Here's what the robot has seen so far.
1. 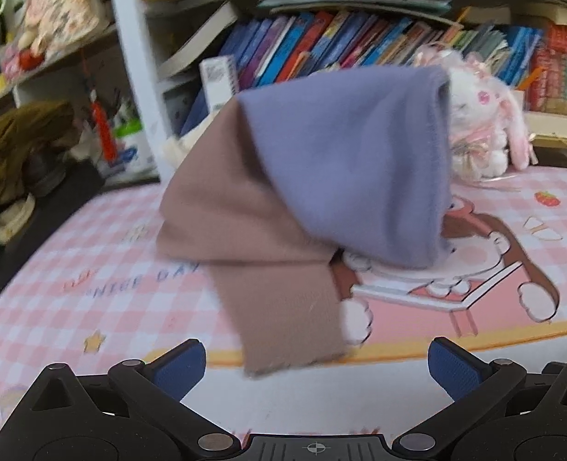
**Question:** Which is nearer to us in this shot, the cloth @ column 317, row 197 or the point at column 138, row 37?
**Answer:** the cloth @ column 317, row 197

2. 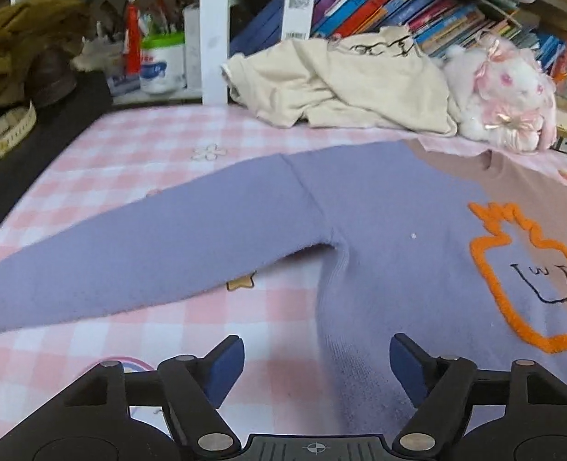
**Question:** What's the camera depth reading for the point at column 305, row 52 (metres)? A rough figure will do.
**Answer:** 0.43 m

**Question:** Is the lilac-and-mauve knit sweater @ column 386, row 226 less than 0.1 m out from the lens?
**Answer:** nope

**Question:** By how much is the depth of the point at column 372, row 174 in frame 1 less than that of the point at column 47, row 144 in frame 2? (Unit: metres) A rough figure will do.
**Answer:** 0.11 m

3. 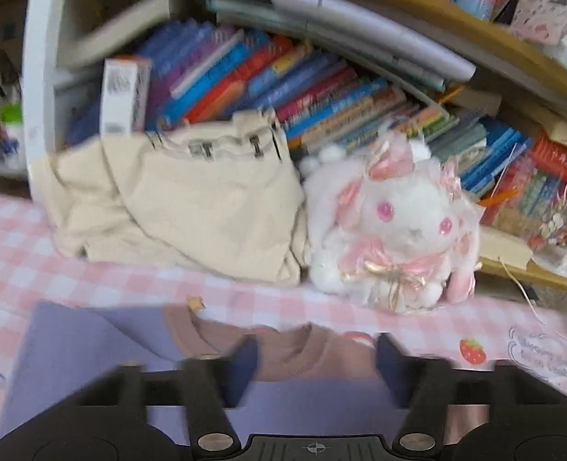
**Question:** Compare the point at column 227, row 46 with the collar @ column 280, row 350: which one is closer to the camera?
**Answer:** the collar @ column 280, row 350

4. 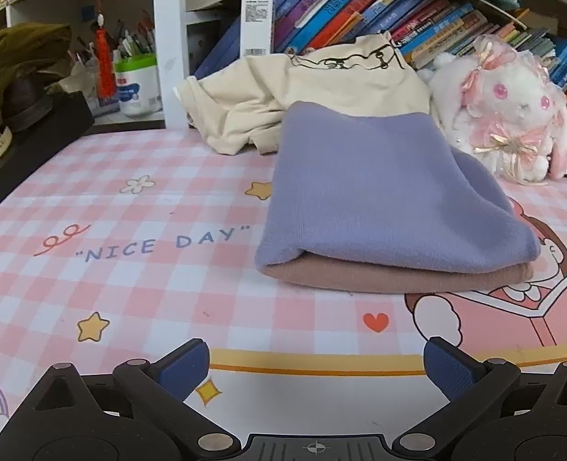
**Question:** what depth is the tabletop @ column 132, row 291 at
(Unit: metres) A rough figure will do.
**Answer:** 0.23 m

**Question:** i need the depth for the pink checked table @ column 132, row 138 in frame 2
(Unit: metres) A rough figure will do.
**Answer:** 0.41 m

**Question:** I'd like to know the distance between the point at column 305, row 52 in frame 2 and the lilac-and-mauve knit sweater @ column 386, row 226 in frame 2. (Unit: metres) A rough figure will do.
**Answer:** 0.29 m

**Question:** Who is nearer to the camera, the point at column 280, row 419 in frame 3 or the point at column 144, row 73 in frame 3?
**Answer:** the point at column 280, row 419 in frame 3

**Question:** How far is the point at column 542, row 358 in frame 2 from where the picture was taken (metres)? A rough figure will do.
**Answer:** 0.17 m

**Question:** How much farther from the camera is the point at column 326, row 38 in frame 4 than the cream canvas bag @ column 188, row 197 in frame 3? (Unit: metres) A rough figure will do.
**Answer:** 0.09 m

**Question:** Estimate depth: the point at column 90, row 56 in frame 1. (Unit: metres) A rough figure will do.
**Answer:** 0.75 m

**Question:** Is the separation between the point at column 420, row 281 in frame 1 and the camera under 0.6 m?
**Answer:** yep

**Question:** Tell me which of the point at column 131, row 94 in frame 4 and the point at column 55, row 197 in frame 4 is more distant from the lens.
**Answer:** the point at column 131, row 94 in frame 4

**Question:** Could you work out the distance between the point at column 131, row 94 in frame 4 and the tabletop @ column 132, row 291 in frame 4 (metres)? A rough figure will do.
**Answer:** 0.42 m

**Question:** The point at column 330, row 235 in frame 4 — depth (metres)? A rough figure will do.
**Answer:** 0.20 m

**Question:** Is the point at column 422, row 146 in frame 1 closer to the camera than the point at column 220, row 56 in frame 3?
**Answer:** yep

